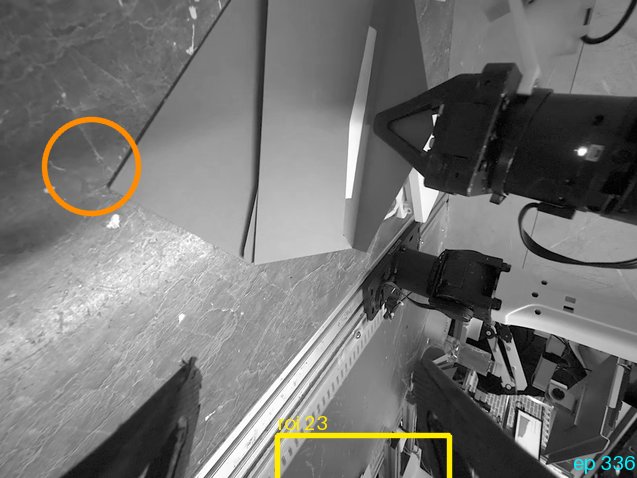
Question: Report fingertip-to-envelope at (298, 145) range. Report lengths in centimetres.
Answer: It measures 17.4 cm.

